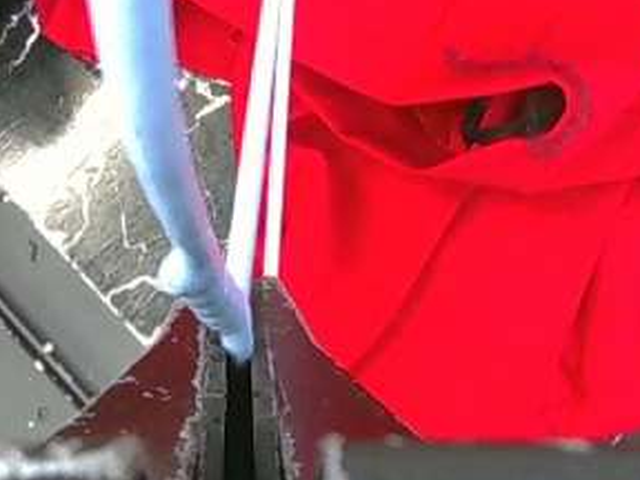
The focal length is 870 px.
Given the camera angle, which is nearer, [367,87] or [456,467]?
[456,467]

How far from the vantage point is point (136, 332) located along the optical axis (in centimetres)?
41.5

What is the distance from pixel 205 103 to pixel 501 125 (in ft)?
0.52

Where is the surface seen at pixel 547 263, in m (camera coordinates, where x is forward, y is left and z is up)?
(0.372, -0.094, -0.009)

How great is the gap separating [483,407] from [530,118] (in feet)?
0.47

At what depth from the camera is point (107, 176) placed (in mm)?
419

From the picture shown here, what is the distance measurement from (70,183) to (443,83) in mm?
195

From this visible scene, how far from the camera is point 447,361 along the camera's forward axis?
0.39 m

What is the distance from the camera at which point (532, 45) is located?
34.4 centimetres

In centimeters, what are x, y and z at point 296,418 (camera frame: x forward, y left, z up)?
(8.5, 0.2, -1.7)

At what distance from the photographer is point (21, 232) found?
41.9 cm

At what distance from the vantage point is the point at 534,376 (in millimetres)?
381

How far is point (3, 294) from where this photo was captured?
418mm

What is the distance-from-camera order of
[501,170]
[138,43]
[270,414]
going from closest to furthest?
[138,43]
[270,414]
[501,170]

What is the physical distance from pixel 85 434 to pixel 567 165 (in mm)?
317

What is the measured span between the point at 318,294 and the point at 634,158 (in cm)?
14.3

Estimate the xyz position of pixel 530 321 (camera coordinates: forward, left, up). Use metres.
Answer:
(0.375, -0.087, -0.033)

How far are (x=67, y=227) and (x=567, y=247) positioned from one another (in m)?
0.23

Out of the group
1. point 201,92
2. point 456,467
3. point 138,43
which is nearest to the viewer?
point 456,467

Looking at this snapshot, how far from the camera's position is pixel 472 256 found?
1.236ft

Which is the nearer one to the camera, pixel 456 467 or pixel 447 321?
pixel 456 467

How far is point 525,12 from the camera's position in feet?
1.15

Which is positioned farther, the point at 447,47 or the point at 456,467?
the point at 447,47
